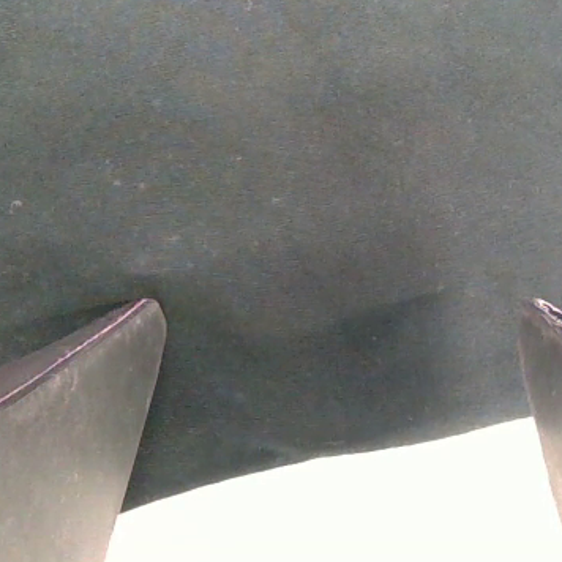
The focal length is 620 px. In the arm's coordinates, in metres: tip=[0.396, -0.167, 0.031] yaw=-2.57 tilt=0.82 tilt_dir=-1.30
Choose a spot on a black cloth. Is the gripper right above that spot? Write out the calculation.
Black cloth: at (332, 92)
Spot straight below the gripper: (318, 297)
Gap right in the image ~ 0.003 m
Gap up in the image ~ 0.054 m
Image right, in the arm's axes = (cos(yaw), sin(yaw)) = (cos(-2.57), sin(-2.57)) = (-0.841, -0.541)
Image up, in the arm's axes = (-sin(yaw), cos(yaw)) = (0.541, -0.841)
Move = gap right * image right + gap up * image up = 0.003 * (-0.841, -0.541) + 0.054 * (0.541, -0.841) = (0.027, -0.047) m
New position = tip + move = (0.396, -0.167) + (0.027, -0.047) = (0.423, -0.214) m
Length of the move = sqrt(0.027**2 + (-0.047)**2) = 0.054 m
Lined up (within 0.02 m)? 0.054 >= 0.02, so no
